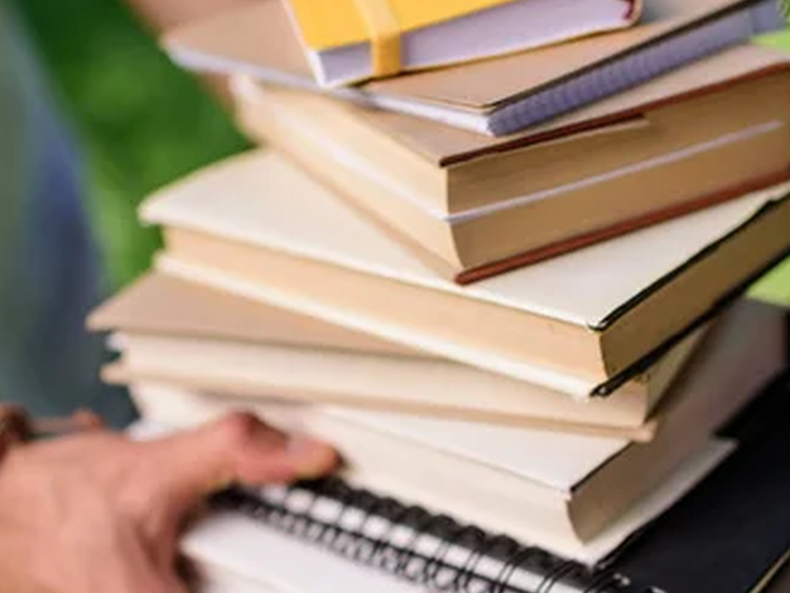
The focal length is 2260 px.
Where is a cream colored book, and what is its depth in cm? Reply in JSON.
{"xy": [499, 314], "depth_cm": 66.5}
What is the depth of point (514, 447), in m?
0.68
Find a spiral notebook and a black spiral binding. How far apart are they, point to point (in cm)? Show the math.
Spiral notebook: at (540, 73), depth: about 66.2 cm
Black spiral binding: at (461, 560), depth: about 69.1 cm
Gap in the image plane: about 14.5 cm
Depth gap = 69.1 - 66.2 = 2.9 cm
Total distance = sqrt(gap in the image plane^2 + depth gap^2) = sqrt(14.5^2 + 2.9^2) = 14.8 cm
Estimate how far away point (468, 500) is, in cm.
70.0
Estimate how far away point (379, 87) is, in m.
0.68
